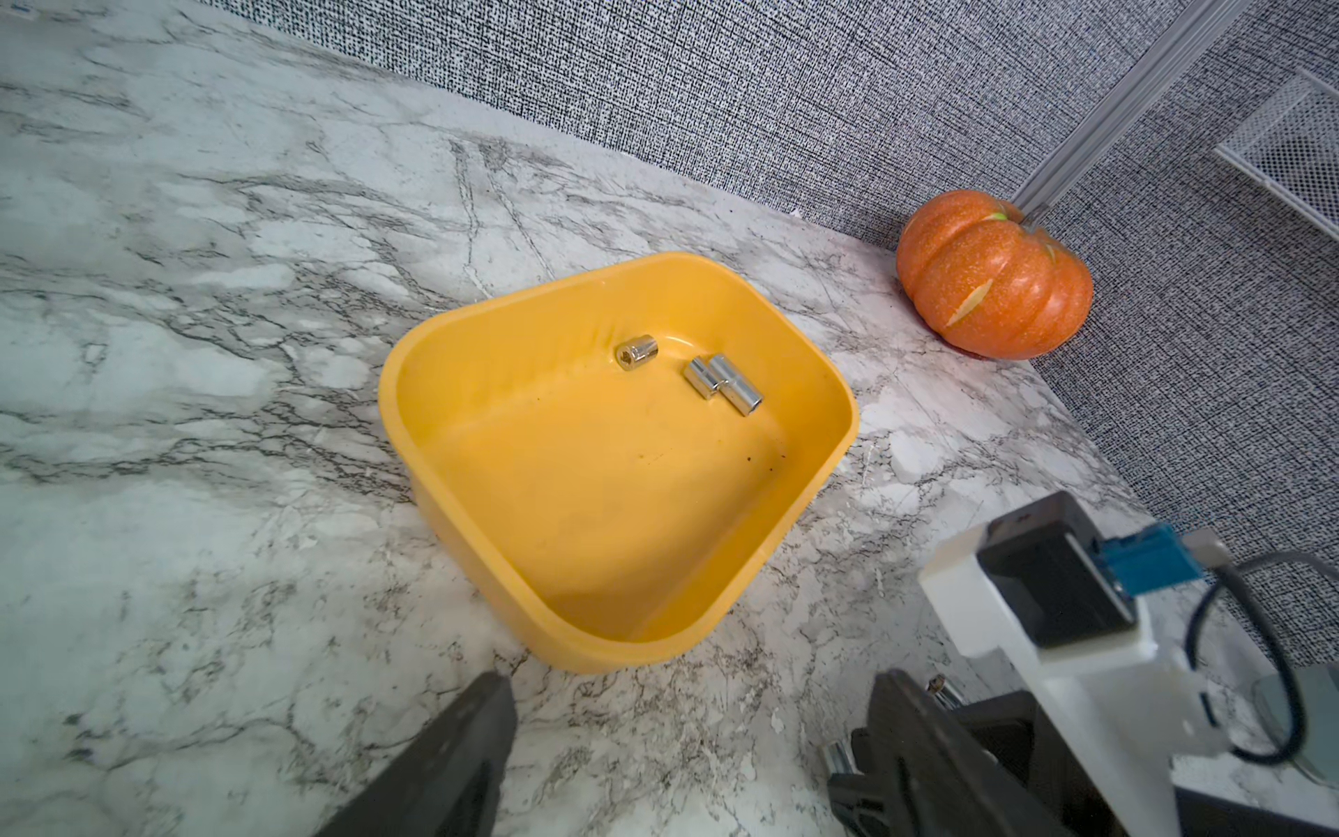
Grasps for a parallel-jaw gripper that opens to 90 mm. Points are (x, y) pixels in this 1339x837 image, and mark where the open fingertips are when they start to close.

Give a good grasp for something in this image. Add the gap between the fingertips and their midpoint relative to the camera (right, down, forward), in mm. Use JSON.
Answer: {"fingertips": [[736, 497], [803, 543]], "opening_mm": 41, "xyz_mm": [44, 46, 239]}

